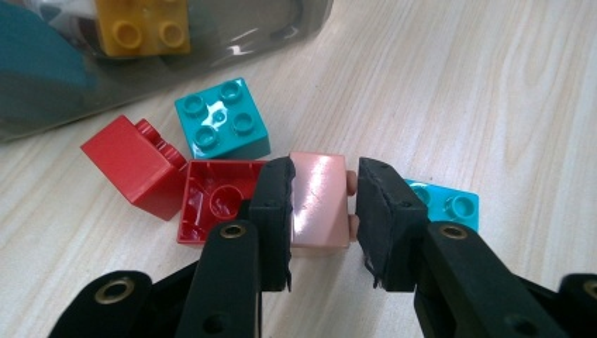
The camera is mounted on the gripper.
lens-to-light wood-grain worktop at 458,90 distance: 0.156 m
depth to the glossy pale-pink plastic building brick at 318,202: 0.097 m
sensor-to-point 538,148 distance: 0.145 m
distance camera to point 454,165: 0.142 m
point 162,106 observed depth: 0.152 m
